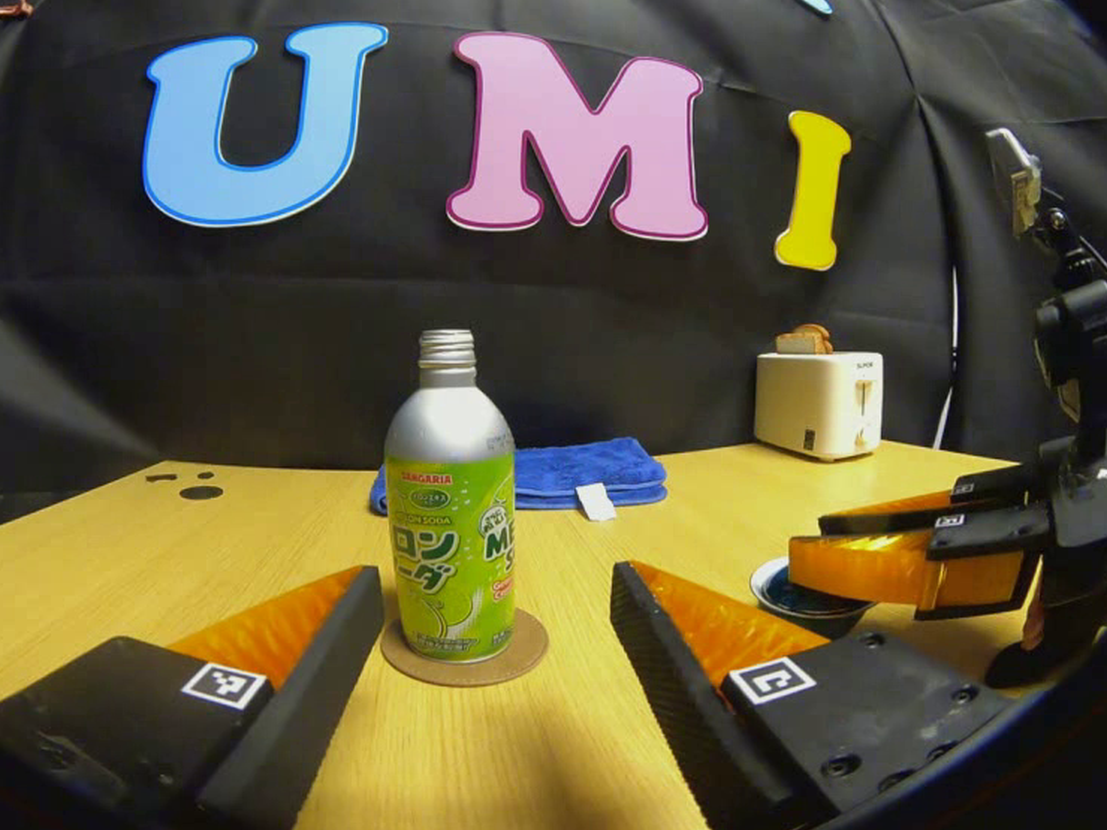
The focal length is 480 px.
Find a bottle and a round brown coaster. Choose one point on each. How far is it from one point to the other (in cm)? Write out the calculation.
Bottle: pixel (451, 438), depth ≈ 20.4 cm
Round brown coaster: pixel (464, 675), depth ≈ 20.8 cm
Gap across the image ≈ 15.9 cm
Depth gap = 20.8 - 20.4 = 0.4 cm
Straight-line distance = sqrt(gap across the image^2 + depth gap^2) = sqrt(15.9^2 + 0.4^2) = 15.9 cm
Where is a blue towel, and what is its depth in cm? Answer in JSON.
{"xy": [617, 465], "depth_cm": 55.2}
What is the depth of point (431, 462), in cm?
20.1
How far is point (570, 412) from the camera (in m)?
0.639
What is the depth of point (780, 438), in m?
0.657
